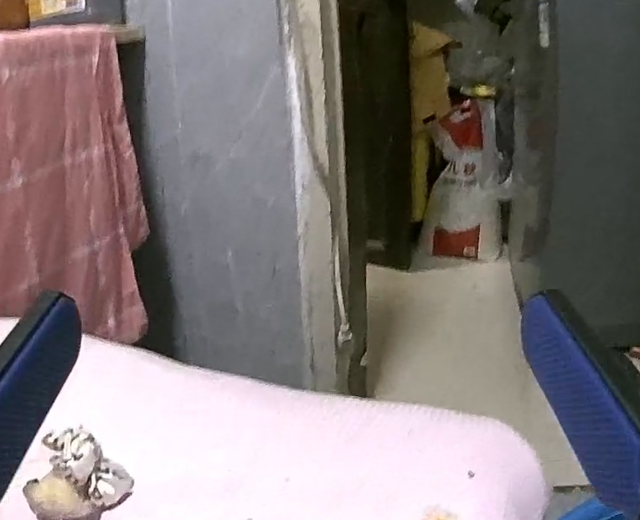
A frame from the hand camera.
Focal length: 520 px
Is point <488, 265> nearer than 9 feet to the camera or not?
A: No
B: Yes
B
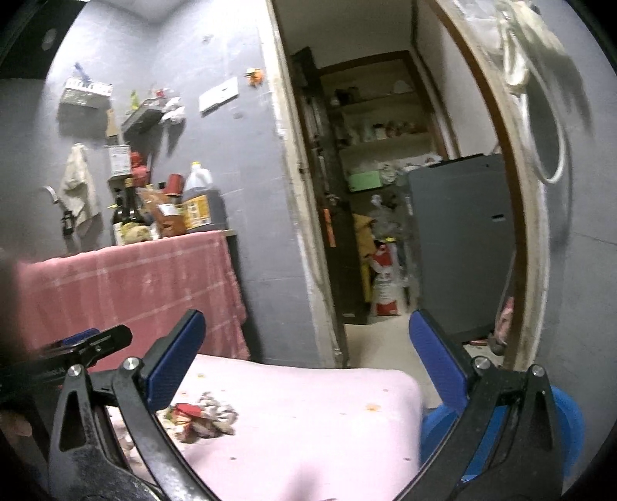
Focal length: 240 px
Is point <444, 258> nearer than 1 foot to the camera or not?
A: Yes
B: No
B
